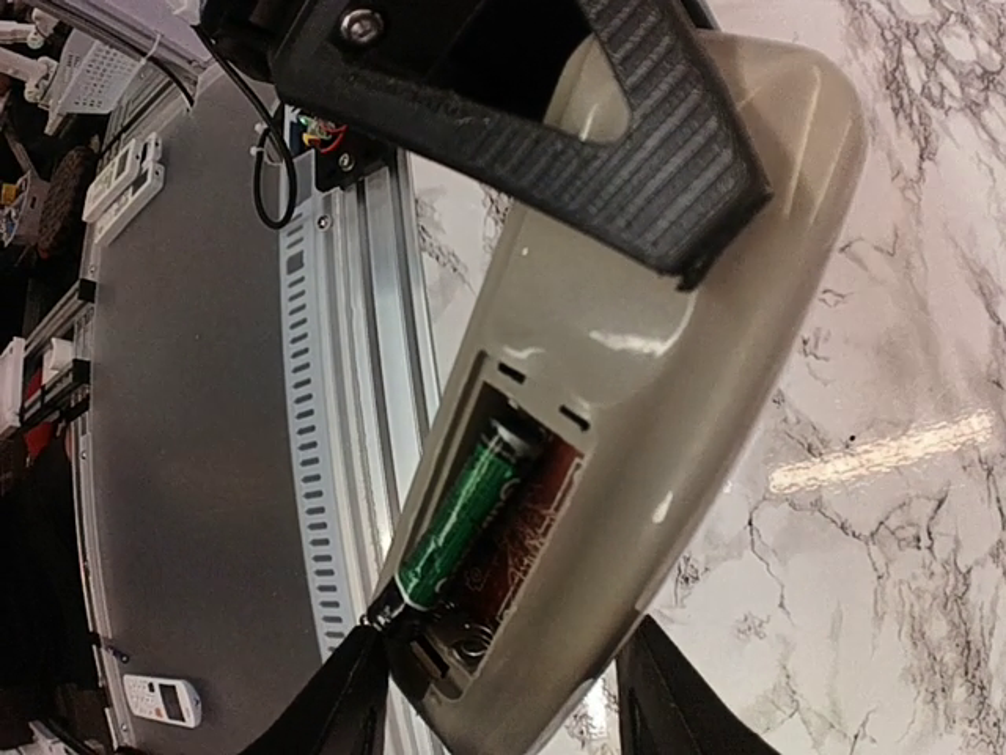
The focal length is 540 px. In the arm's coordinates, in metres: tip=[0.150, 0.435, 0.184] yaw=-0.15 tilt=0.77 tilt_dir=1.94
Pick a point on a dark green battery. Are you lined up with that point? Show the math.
Dark green battery: pixel (494, 471)
Where the gripper would land, going straight down: (503, 644)
Gap right in the picture ≈ 0.007 m
Gap up in the picture ≈ 0.033 m
Picture right, in the arm's axes = (cos(yaw), sin(yaw)) = (cos(-0.15), sin(-0.15)) = (0.989, -0.149)
Picture up, in the arm's axes = (-sin(yaw), cos(yaw)) = (0.149, 0.989)
Move = gap right × picture right + gap up × picture up = 0.007 × (0.989, -0.149) + 0.033 × (0.149, 0.989) = (0.012, 0.032) m
New position = tip + move = (0.150, 0.435) + (0.012, 0.032) = (0.162, 0.467) m
Length of the move = √(0.012² + 0.032²) = 0.034 m
Lined up (within 0.02 m)? 0.034 ≥ 0.02, so no
